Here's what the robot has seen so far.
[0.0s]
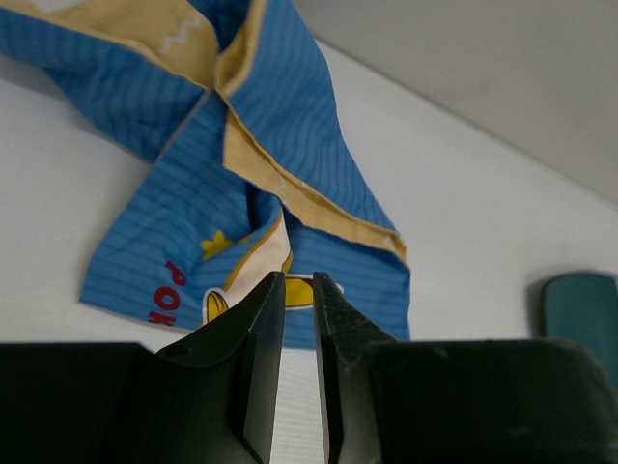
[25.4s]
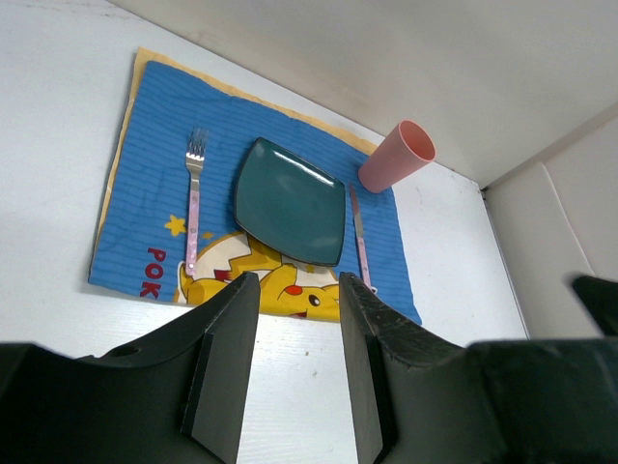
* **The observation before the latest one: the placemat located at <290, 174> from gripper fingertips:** 7.4 inches
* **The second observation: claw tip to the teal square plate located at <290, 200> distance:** 16.9 inches
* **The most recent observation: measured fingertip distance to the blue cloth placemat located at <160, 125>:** 17.2 inches
